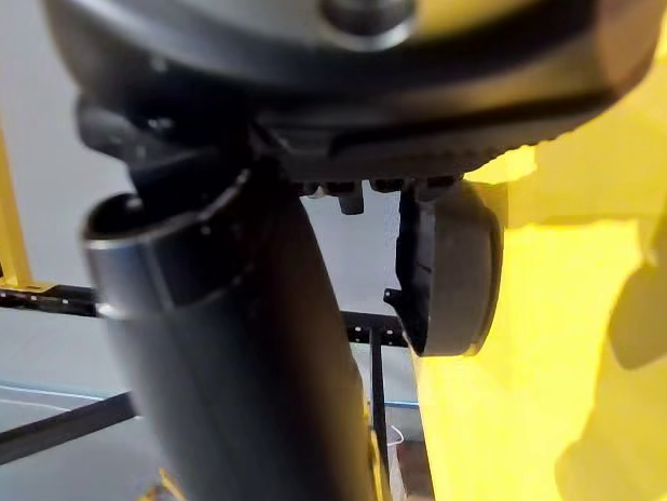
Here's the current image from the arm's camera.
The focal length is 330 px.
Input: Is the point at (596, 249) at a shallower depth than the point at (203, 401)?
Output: No
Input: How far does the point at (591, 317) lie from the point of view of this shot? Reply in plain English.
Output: It's 112 millimeters away.
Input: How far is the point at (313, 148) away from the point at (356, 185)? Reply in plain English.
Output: About 61 millimeters.
